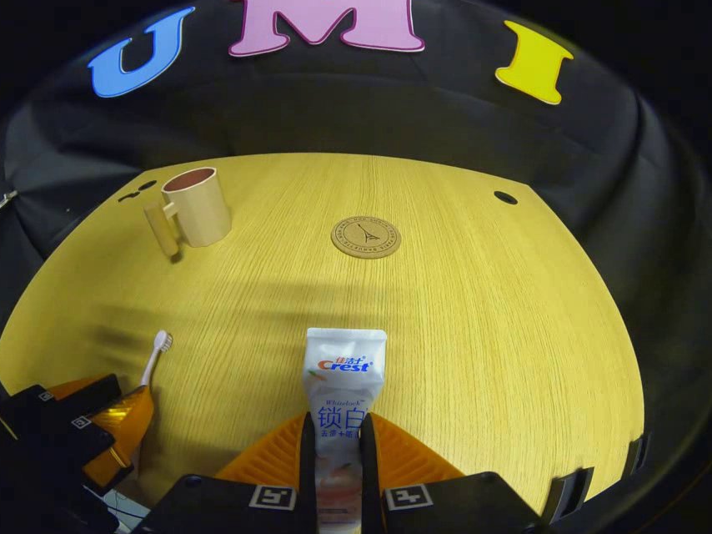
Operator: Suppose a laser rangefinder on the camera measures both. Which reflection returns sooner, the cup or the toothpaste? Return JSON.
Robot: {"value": "the toothpaste"}
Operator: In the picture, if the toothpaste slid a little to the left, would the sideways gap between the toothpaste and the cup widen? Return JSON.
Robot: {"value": "no"}
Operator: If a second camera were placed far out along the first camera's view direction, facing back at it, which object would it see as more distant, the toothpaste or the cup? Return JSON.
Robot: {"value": "the toothpaste"}
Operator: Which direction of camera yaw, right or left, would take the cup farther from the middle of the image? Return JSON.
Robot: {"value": "right"}
